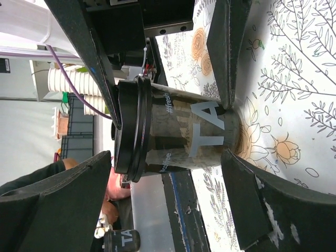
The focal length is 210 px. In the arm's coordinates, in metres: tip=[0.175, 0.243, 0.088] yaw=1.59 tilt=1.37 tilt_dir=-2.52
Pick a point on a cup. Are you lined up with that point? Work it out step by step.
Cup: pixel (184, 134)
Going straight down, the gripper lands at: (166, 154)
Offset right in the image ≈ 0.003 m
Offset up in the image ≈ 0.014 m
Image right, in the arm's axes = (cos(yaw), sin(yaw)) = (cos(1.59), sin(1.59)) = (-0.019, 1.000)
Image up, in the arm's axes = (-sin(yaw), cos(yaw)) = (-1.000, -0.019)
Move = offset right · image right + offset up · image up = 0.003 · (-0.019, 1.000) + 0.014 · (-1.000, -0.019) = (-0.014, 0.003) m
Goal = tip + move = (0.175, 0.243) + (-0.014, 0.003) = (0.161, 0.246) m
Distance to move = √((-0.014)² + 0.003²) = 0.014 m
Lined up (within 0.02 m)? 0.014 < 0.02, so yes
